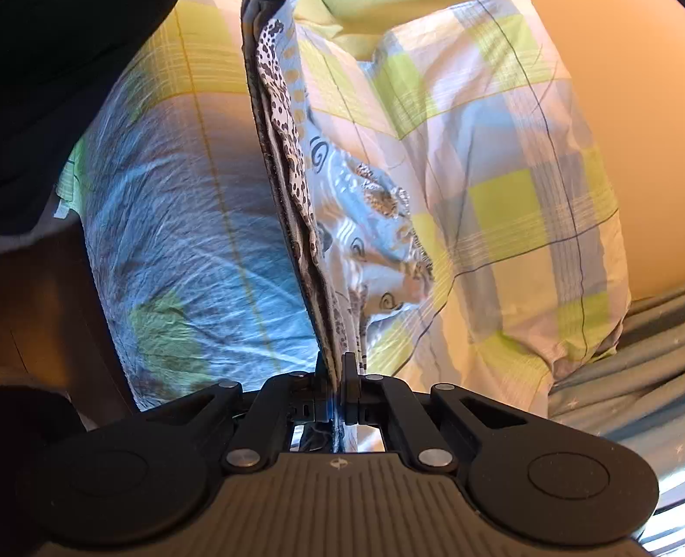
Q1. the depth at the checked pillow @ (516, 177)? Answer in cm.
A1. ~58 centimeters

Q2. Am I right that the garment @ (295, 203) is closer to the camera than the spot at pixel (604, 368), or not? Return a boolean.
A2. true

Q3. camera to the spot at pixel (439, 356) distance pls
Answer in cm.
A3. ~49 centimeters

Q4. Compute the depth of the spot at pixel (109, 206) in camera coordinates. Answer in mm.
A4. ~275 millimeters

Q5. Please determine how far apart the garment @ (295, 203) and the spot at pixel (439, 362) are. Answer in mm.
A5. ~456 millimeters

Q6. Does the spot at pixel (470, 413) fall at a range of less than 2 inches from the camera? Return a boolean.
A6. false

